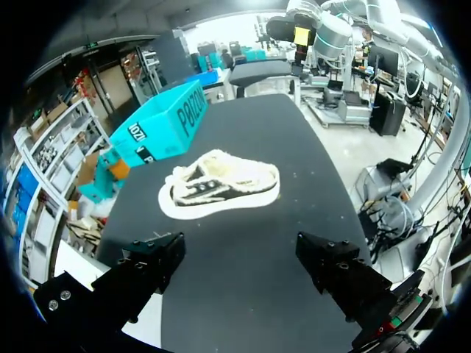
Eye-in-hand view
Need to know the nearer one: the shoe or the teal shoebox @ (160, 129).

shoe

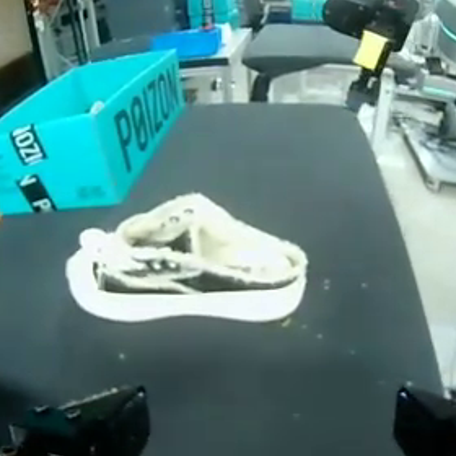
Need to know the nearer one: the shoebox @ (74, 145) or the shoe.

shoe

